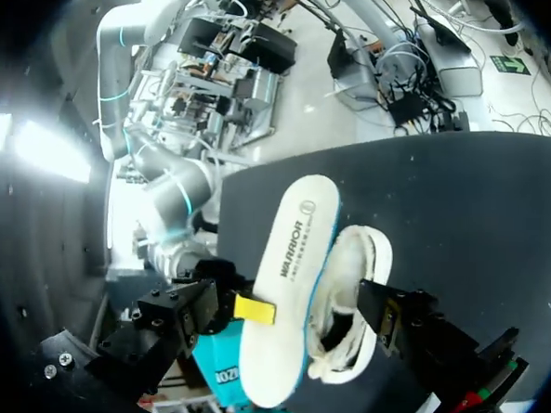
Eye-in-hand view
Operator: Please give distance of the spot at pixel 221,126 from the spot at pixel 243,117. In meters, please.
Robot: 0.96
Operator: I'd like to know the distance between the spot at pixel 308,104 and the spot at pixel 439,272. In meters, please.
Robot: 1.60
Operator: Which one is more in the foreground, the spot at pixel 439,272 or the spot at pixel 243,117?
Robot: spot at pixel 439,272
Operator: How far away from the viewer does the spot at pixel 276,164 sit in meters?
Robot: 0.48
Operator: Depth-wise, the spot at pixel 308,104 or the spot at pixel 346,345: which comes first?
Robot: spot at pixel 346,345
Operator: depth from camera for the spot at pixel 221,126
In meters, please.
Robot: 2.92
